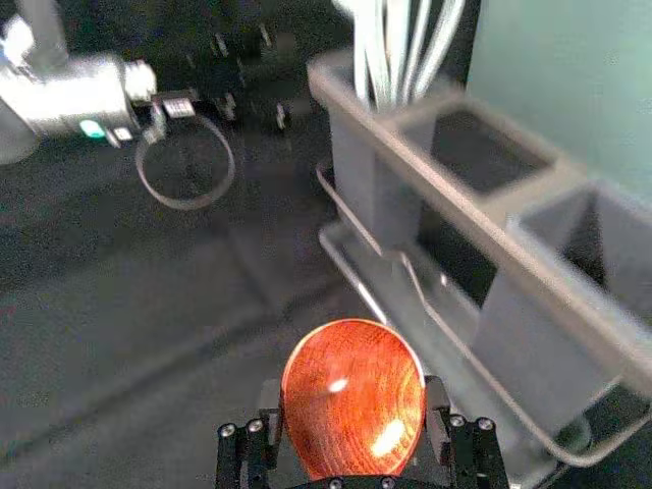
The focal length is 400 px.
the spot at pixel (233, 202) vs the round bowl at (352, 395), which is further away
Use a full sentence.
Checking the spot at pixel (233, 202) against the round bowl at (352, 395), the farther from the camera turns out to be the spot at pixel (233, 202).
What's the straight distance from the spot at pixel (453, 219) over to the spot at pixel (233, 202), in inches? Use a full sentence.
The 3D distance between the spot at pixel (453, 219) and the spot at pixel (233, 202) comes to 11.6 in.
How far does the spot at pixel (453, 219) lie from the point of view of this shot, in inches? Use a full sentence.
The estimated depth of the spot at pixel (453, 219) from the camera is 6.8 in.
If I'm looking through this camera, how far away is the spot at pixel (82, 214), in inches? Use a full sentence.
Looking through the camera, the spot at pixel (82, 214) is about 16.8 in away.
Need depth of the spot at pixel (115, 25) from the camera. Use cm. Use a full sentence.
The z-distance from the camera to the spot at pixel (115, 25) is 64.7 cm.
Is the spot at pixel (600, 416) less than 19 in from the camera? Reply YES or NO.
YES.
